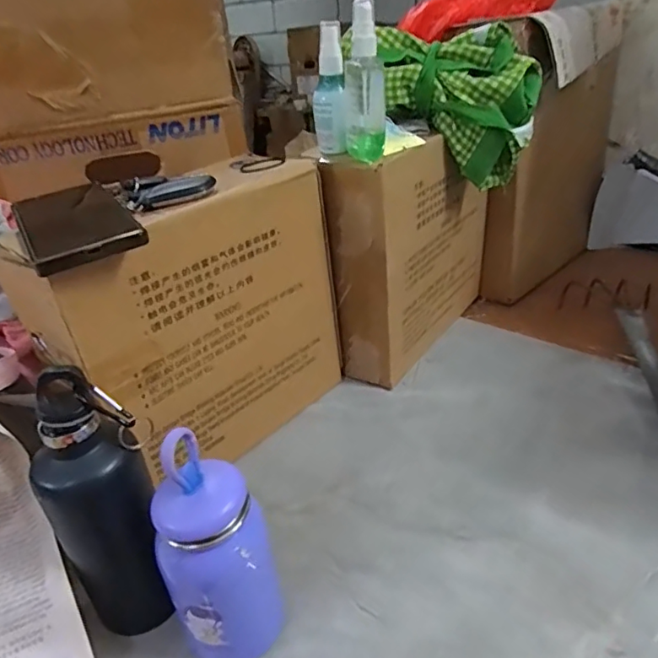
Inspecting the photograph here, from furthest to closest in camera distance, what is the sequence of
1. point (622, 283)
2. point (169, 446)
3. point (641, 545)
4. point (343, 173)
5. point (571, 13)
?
point (622, 283) → point (571, 13) → point (343, 173) → point (641, 545) → point (169, 446)

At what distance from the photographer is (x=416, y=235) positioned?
613 millimetres

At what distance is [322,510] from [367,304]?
0.231 m

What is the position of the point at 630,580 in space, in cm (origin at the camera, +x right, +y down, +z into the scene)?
(23.9, 19.9, 42.1)

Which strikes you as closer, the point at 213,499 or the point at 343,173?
the point at 213,499

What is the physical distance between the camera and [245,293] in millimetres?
520

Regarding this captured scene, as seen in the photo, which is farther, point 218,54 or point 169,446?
point 218,54

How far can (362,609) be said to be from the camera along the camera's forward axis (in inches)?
16.61

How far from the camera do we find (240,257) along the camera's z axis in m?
0.501

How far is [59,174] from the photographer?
636 mm

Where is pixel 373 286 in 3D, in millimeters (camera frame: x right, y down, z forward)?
(49, -48, 594)

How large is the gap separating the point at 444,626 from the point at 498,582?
5.8cm

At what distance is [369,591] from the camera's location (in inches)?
17.11

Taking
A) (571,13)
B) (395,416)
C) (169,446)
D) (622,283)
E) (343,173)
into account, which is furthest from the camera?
(622,283)

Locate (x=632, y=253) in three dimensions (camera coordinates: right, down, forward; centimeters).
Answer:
(53.8, -13.4, 94.5)

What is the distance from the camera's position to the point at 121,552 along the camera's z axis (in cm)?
38.9

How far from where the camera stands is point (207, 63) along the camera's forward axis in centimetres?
64.9

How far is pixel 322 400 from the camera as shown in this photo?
647mm

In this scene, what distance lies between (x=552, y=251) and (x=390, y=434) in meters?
0.491

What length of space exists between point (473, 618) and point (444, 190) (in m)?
0.451

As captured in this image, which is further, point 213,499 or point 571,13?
point 571,13

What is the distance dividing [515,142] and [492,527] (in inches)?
16.13

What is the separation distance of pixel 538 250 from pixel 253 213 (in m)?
0.535
